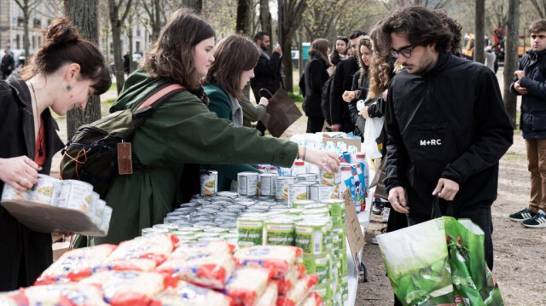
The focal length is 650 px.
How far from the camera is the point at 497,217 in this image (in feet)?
28.3

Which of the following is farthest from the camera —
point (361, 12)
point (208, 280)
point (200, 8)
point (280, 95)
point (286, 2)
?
point (361, 12)

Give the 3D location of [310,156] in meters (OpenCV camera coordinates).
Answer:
(0.20, 0.02, 3.59)

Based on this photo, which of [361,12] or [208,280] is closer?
[208,280]

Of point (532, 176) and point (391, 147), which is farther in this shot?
point (532, 176)

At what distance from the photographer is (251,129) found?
3.48m

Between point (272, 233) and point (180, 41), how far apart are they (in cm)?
156

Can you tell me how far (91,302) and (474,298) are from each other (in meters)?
2.18

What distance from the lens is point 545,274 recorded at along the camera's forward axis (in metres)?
6.29

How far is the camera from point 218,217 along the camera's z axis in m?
3.38

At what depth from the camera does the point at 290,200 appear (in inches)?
147

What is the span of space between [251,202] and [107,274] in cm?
180

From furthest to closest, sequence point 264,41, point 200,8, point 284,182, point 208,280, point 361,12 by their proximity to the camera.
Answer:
point 361,12, point 264,41, point 200,8, point 284,182, point 208,280

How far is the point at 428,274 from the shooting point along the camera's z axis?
3.29m

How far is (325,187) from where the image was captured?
375 centimetres

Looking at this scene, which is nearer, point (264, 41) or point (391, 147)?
point (391, 147)

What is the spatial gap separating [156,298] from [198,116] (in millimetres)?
1637

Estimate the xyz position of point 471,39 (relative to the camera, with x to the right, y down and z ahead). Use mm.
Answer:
(8521, -4875, 28078)

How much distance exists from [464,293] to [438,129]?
921 mm

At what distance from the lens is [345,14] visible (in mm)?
45062

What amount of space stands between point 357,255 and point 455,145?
2.96ft

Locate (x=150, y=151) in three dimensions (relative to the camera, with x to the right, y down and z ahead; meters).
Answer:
(-0.64, -0.01, 3.44)

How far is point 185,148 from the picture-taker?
3.43 metres
